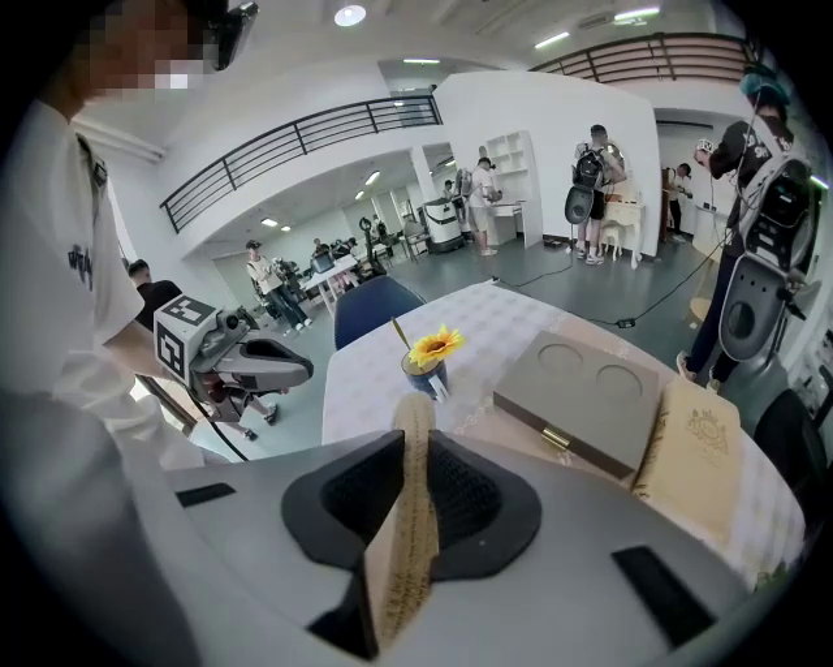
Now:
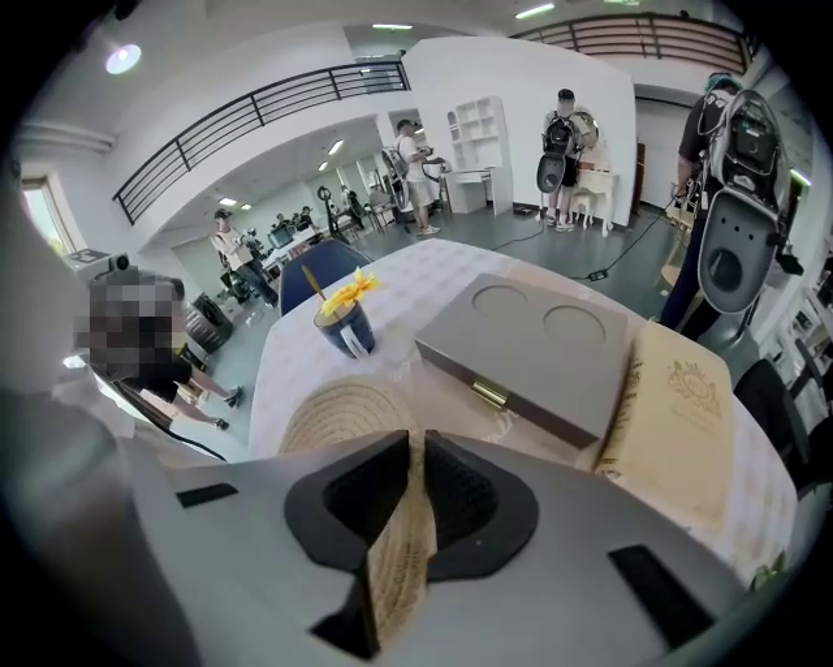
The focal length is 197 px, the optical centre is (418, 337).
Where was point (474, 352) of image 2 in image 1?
[544, 404]
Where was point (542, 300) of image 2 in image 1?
[594, 359]
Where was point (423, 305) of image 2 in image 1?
[487, 353]
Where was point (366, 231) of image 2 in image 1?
[397, 258]
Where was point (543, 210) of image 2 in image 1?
[573, 242]
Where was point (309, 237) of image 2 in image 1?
[350, 265]
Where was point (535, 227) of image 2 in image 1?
[566, 260]
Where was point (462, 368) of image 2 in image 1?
[535, 417]
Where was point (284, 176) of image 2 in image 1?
[323, 203]
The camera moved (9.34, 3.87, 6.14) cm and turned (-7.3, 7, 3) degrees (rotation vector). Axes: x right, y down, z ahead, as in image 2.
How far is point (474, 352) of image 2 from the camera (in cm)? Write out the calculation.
In image 1: (544, 404)
Lens distortion: too large to triangulate
Depth by eye ≈ 22.7 cm
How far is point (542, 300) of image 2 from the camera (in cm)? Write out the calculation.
In image 1: (594, 359)
Lens distortion: too large to triangulate
Depth by eye ≈ 25.3 cm
